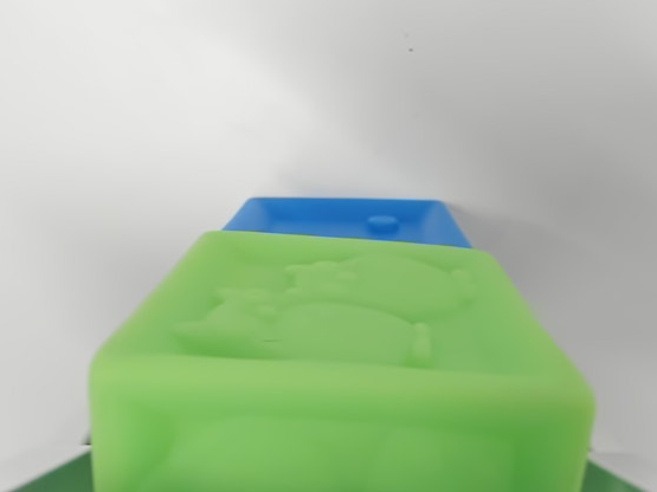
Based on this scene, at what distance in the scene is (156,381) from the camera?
0.070 metres

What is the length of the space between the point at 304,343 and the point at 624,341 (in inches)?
4.94

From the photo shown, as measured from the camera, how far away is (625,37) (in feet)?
0.484

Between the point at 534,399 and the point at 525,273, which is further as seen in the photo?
the point at 525,273

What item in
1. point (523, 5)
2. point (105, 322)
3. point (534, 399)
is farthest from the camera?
point (105, 322)

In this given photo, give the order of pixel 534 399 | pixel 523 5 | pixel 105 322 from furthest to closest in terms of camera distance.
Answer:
pixel 105 322 > pixel 523 5 > pixel 534 399

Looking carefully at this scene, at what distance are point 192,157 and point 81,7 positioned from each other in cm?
4.4

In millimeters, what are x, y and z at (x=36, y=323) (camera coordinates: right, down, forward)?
(-83, 22, 174)

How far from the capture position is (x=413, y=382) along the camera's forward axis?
0.233 ft

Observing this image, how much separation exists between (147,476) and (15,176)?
4.63 inches

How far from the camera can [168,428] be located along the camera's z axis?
2.81 inches

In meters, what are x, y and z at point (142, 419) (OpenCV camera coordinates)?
(-0.022, 0.020, 0.071)

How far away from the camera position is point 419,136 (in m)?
0.156

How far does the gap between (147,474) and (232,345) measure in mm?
18

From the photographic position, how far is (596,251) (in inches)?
6.36

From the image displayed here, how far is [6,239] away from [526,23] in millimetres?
148

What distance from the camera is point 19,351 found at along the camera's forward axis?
0.177 meters

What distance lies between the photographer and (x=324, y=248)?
0.351 feet

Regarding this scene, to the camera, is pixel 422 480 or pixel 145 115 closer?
pixel 422 480

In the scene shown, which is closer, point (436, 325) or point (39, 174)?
point (436, 325)

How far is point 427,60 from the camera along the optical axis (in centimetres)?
15.1

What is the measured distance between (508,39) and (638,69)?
0.110 feet

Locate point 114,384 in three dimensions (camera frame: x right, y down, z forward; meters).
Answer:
(-0.025, 0.016, 0.070)
